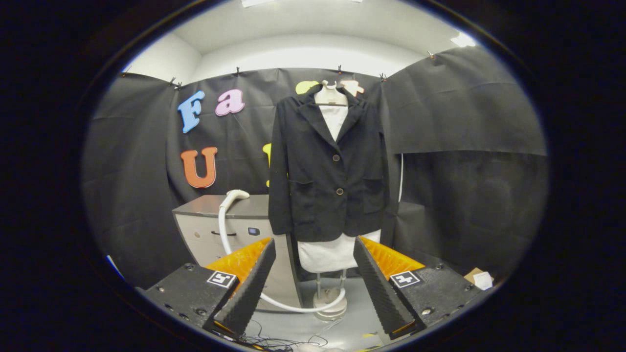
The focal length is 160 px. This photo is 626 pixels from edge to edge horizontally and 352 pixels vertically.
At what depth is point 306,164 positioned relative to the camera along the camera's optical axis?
0.511 m

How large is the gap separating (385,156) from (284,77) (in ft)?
3.089

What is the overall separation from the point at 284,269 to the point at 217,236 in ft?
1.017

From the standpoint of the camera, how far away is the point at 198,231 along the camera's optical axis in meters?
0.471

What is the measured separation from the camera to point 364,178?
53.2 cm

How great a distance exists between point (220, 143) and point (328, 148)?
2.524ft

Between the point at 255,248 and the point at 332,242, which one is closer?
the point at 255,248

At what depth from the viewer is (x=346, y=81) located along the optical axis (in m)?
1.012

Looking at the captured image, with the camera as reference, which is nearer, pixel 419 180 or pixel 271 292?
pixel 271 292

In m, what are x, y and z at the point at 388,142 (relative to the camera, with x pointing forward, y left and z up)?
(1.065, -0.529, 0.303)

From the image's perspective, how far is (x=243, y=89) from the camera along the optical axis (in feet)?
2.746

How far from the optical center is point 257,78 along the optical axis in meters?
0.841

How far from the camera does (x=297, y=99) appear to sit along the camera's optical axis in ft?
1.736

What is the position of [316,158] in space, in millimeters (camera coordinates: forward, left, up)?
(518, 3, 75)

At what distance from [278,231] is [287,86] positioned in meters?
1.031

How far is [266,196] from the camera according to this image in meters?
0.767

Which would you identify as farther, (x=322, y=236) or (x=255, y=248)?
(x=322, y=236)

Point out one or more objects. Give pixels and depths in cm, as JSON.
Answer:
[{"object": "black blazer", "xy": [328, 166], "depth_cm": 52.1}, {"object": "black-draped block", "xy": [415, 230], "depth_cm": 93.4}, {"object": "grey cabinet", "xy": [230, 215], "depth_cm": 48.6}, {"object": "white dress form", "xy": [332, 254], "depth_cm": 52.8}]
